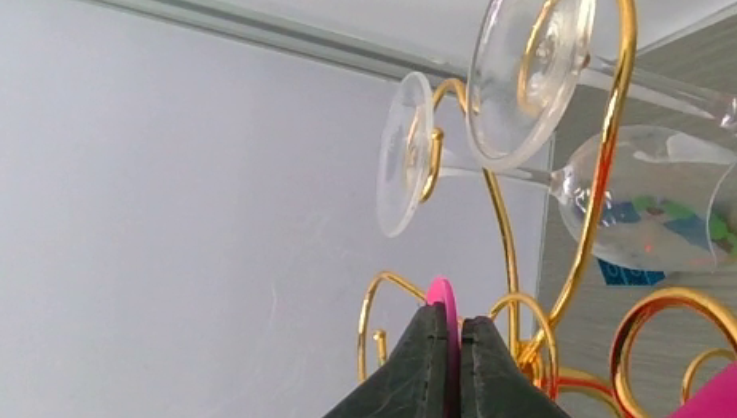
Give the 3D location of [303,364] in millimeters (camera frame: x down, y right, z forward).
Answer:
(181, -72, 812)

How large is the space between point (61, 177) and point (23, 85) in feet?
0.321

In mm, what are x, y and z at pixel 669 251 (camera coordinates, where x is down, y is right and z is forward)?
(21, 148, 323)

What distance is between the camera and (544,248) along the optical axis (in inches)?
31.86

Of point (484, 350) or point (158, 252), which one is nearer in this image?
point (484, 350)

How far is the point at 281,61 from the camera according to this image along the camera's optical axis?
0.834 meters

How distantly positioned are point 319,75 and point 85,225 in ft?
1.002

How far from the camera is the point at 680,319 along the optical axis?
57.0 centimetres

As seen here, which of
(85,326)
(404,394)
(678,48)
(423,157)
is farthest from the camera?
(85,326)

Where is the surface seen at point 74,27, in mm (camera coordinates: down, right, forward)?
(-185, -299, 771)

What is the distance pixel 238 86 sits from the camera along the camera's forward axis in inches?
32.20

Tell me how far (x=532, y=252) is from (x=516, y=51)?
66.1 centimetres

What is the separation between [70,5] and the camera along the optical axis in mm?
772

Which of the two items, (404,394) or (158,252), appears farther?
(158,252)

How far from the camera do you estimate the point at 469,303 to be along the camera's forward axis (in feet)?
2.885

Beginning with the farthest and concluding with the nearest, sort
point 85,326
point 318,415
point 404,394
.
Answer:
point 318,415 → point 85,326 → point 404,394

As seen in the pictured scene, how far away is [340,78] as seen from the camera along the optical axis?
33.67 inches

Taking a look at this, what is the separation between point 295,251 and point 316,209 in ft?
0.180

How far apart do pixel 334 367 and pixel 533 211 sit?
12.26 inches

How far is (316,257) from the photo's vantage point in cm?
82.7

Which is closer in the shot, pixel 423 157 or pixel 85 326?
pixel 423 157

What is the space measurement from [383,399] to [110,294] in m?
0.721

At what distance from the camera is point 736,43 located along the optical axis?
564 mm
